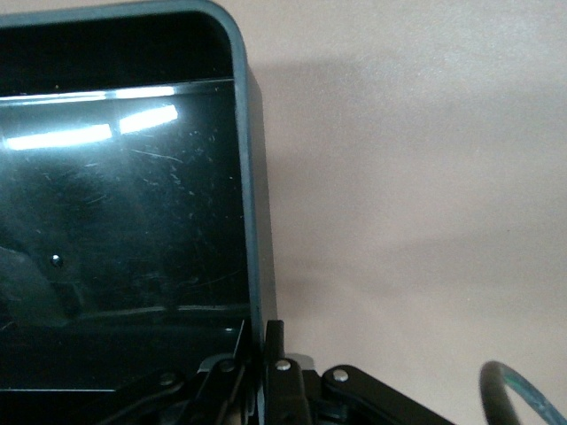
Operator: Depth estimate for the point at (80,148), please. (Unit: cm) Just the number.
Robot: 20.6
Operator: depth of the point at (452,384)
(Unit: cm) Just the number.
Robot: 25.1
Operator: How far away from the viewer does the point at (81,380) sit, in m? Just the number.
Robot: 0.239
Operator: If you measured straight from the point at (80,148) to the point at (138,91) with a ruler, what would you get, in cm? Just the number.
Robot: 5.3
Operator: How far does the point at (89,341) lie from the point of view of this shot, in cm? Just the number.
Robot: 24.0
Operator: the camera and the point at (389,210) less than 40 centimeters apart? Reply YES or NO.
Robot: YES
